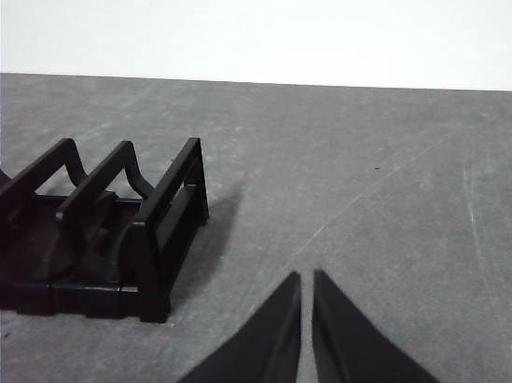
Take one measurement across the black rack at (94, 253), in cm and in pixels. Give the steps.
Actual span ≈ 10.7 cm
Opposite edges: (104, 158), (104, 317)
Span in the image = 317 − 158 = 159 px
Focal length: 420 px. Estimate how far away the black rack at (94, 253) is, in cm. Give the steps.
Distance = focal length × actual span / span in the image = 420 × 10.7 / 159 = 28.3 cm
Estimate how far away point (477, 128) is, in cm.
57.6
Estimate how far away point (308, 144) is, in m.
0.516
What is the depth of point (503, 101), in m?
0.682
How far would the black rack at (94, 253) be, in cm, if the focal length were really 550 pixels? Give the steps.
Distance = focal length × actual span / span in the image = 550 × 10.7 / 159 = 37.0 cm
